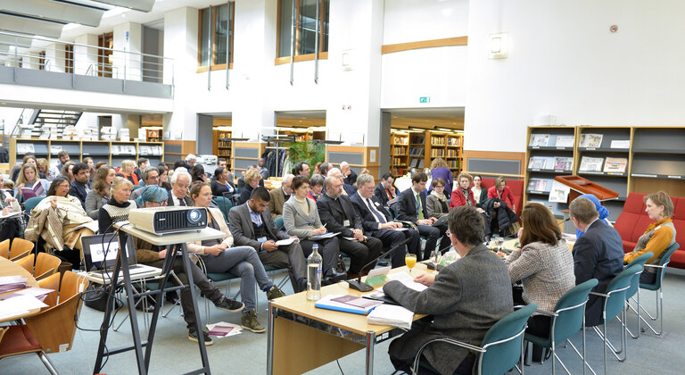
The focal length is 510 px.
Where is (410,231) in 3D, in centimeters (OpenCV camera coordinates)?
(85, 55, 637)

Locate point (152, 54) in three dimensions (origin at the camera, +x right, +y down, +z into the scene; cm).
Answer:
(-678, -477, 1823)

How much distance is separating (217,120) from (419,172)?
12566 millimetres

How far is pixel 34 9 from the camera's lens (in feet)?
40.2

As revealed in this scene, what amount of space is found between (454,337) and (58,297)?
88.1 inches

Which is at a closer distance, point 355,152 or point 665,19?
point 665,19

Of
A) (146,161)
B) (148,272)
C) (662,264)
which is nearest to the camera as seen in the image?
(148,272)

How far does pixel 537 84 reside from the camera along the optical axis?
9344mm

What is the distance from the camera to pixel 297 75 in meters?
13.3

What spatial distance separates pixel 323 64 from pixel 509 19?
4865 millimetres

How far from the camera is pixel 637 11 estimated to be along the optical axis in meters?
8.30

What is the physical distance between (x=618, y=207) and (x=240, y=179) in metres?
6.26

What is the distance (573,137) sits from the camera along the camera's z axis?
8.79 m

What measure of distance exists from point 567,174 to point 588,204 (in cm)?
522

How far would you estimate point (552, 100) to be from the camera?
9.22 metres

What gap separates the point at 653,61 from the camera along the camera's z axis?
819cm

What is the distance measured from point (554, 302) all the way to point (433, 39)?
8830 millimetres

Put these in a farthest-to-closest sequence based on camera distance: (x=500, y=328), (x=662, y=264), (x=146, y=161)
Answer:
(x=146, y=161)
(x=662, y=264)
(x=500, y=328)

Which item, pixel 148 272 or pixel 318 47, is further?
pixel 318 47

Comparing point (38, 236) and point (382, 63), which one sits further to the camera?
point (382, 63)

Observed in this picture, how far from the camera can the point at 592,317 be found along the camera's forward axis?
144 inches

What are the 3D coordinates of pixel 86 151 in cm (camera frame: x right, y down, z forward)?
(-693, -98, 1383)

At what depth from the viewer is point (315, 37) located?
43.1ft
